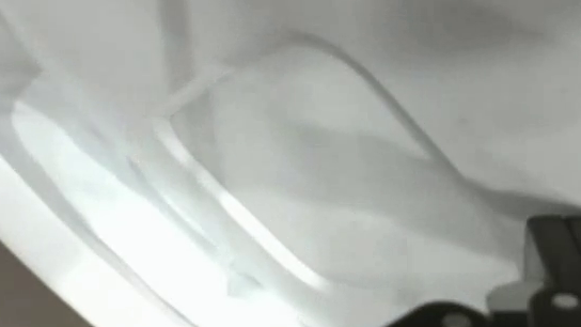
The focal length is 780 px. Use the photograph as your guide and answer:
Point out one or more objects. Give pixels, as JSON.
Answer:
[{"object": "lid", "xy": [511, 79]}]

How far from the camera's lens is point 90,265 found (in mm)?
354

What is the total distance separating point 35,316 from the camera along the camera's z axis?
544 millimetres

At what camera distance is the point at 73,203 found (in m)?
0.364

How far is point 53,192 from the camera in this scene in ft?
1.176

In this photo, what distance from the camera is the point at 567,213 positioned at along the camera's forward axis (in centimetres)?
16.3

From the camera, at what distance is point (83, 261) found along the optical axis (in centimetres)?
35.3

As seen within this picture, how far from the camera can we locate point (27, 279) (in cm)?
59.1

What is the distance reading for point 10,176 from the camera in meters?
0.342
